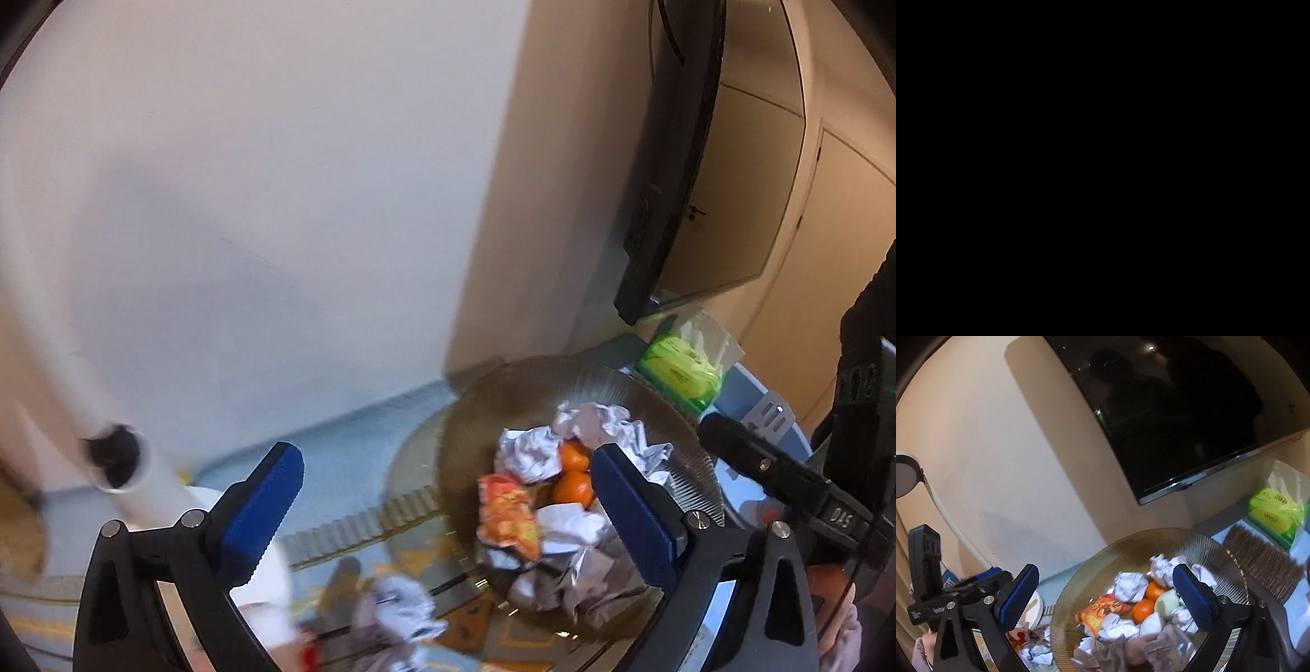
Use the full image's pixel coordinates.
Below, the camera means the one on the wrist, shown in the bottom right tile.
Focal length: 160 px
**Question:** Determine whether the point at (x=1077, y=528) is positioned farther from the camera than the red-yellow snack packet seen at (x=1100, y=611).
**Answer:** Yes.

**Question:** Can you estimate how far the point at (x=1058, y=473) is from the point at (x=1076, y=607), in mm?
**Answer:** 242mm.

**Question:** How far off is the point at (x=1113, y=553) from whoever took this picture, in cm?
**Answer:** 29.2cm.

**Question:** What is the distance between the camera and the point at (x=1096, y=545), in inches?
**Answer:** 13.6in.

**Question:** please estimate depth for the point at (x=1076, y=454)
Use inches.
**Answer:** 10.1in.

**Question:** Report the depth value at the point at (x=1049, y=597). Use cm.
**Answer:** 35.3cm.

